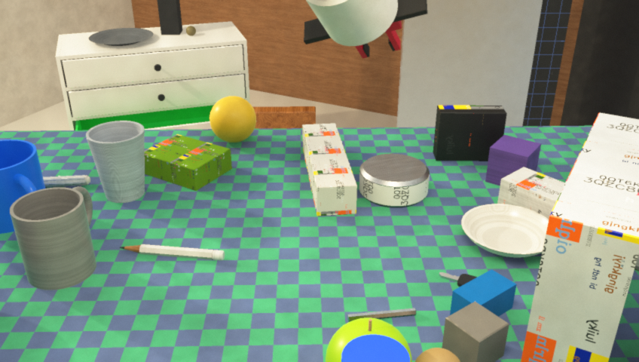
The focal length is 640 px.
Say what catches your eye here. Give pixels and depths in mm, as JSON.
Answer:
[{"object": "screwdriver", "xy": [66, 180], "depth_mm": 800}, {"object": "block", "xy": [485, 293], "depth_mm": 569}, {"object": "box", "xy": [467, 132], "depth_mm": 849}, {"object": "mug", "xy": [55, 239], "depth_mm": 596}]

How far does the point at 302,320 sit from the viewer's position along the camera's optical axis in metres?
0.579

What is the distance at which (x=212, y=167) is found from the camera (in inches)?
31.91

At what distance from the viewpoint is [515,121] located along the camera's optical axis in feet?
7.631

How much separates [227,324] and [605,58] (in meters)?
2.430

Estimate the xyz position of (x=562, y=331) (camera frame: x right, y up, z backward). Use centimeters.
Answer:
(17.4, -10.8, -45.5)

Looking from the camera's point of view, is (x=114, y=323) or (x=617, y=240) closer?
(x=617, y=240)

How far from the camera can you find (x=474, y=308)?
1.765 feet

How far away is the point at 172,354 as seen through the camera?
54.1 centimetres

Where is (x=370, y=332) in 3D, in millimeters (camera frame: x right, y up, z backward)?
(38, -113, -475)

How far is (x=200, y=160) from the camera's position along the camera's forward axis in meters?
0.804

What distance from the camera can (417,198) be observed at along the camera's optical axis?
2.485ft

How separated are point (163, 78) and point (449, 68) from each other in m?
1.088

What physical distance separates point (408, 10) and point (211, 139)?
458 millimetres

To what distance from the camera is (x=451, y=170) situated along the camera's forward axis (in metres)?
0.844

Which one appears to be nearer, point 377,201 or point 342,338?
point 342,338

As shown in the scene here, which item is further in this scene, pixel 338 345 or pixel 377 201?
pixel 377 201

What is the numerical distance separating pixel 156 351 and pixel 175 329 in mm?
30
